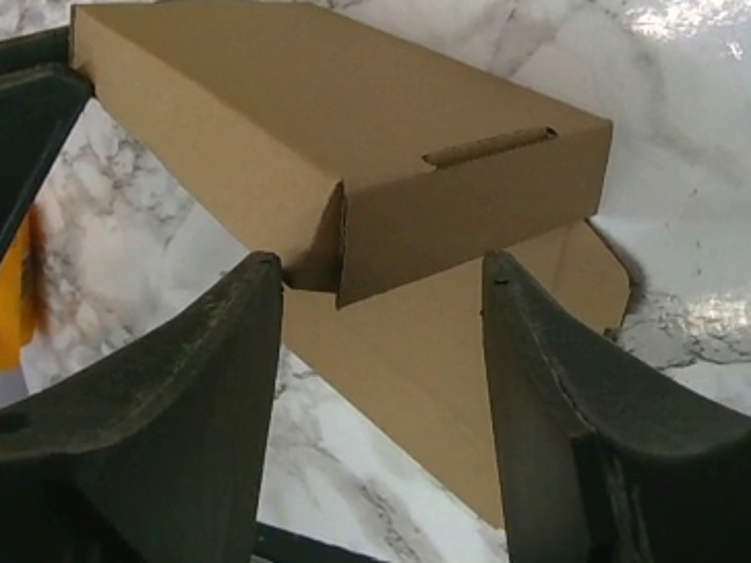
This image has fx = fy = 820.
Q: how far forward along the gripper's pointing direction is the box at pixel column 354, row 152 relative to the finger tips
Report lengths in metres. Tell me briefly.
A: 0.024m in the pointing direction.
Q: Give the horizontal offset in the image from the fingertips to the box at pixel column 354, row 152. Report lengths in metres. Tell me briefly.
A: Around 0.005m to the left.
